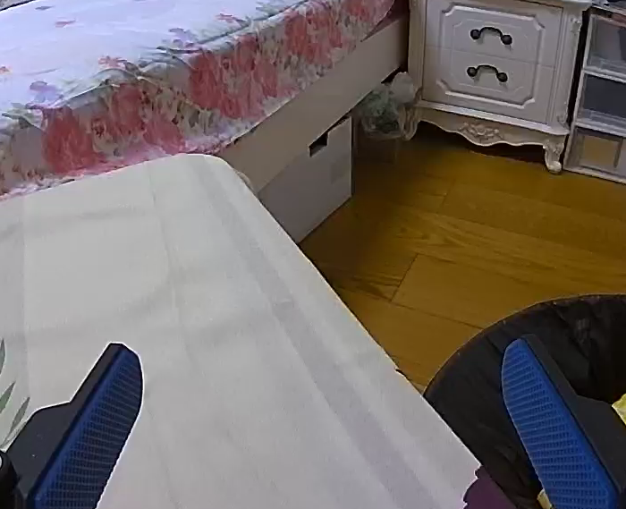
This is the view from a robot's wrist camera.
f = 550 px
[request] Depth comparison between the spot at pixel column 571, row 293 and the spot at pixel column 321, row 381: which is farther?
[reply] The spot at pixel column 571, row 293.
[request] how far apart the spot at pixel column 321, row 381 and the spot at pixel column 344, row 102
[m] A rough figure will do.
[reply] 1.2 m.
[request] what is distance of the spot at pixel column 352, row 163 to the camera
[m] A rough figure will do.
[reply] 1.5 m.
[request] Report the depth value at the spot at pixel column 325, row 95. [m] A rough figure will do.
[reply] 1.2 m.
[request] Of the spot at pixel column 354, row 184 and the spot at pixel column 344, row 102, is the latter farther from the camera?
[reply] No.
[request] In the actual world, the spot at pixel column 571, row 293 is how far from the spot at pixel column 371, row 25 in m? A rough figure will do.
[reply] 0.8 m.
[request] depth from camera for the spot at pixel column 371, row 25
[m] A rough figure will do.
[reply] 1.3 m.
